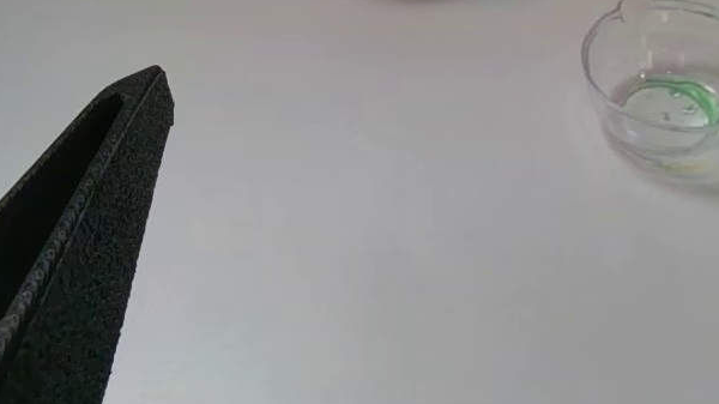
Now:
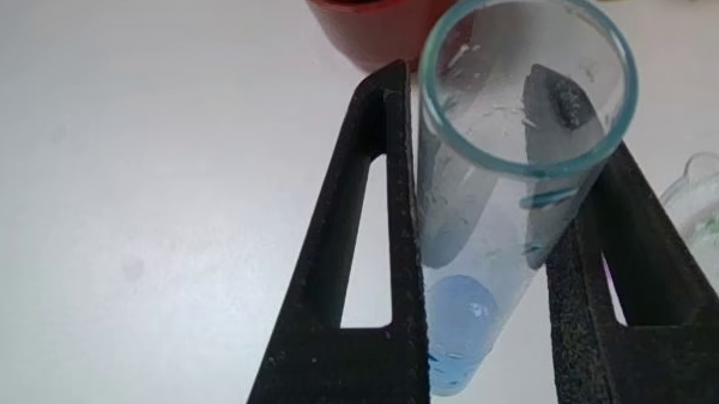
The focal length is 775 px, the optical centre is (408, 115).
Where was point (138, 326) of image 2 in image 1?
hidden
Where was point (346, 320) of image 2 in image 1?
[296, 155]
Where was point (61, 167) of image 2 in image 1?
[36, 48]
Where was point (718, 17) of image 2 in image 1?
out of view
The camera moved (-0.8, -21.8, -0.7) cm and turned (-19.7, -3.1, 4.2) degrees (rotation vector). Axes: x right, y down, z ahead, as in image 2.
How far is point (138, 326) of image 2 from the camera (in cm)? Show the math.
In image 1: hidden, so can't triangulate
Depth ≈ 41.4 cm
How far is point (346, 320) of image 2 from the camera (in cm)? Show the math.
In image 1: (296, 155)
Lens distortion: small
Without the rotation = (296, 155) rotated by (19.7, 3.1, -4.2) degrees = (328, -110)
Disparity in y = -110 - 320 = -430 px
Pixels from centre = -110 - 115 = -225 px
Depth = (focal length × move down - pixels from centre × move ahead) / disparity = (775 × (-21.8) - (-225) × (-0.7)) / (-430) = (-16895 - 157.5) / (-430) = -17052.5 / (-430) = 39.7 cm
